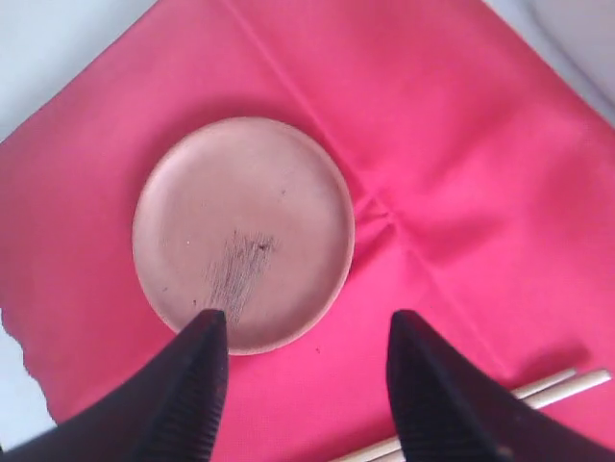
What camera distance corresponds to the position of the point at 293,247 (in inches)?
11.65

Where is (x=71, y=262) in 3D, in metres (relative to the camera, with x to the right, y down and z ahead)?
(-0.167, 0.036, 0.341)

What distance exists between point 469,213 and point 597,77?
99 mm

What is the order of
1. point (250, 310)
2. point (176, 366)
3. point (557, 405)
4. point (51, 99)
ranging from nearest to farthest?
1. point (176, 366)
2. point (557, 405)
3. point (250, 310)
4. point (51, 99)

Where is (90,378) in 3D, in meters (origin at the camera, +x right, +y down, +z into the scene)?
(-0.147, 0.114, 0.328)

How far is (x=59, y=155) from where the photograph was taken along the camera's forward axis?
351mm

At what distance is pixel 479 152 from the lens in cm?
27.6

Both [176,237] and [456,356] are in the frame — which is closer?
[456,356]

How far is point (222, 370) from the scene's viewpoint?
11.1 centimetres

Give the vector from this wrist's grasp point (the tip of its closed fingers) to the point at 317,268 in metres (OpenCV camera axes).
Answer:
(0.006, 0.000, 0.169)

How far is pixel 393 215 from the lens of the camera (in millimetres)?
286

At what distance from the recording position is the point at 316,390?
287 mm

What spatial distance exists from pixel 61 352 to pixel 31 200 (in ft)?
0.371

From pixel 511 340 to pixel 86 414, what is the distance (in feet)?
0.795

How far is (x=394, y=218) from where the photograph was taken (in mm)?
286

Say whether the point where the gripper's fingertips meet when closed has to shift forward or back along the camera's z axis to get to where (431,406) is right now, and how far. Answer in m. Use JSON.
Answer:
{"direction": "back", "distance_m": 0.033}

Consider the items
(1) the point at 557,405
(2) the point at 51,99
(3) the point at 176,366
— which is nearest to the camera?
(3) the point at 176,366

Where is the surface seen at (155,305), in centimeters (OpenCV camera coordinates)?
(-9.7, 6.0, 30.6)

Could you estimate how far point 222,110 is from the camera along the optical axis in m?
0.321

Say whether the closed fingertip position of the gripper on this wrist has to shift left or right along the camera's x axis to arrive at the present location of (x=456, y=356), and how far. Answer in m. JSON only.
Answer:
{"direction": "right", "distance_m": 0.028}

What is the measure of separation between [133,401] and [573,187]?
257 mm

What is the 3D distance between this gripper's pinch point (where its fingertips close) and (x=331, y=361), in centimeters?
17.6

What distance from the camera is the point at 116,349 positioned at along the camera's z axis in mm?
325

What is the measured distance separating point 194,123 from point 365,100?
0.118 meters

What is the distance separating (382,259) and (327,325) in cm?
5.3

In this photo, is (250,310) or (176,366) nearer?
(176,366)

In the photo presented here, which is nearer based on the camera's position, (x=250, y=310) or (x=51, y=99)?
(x=250, y=310)
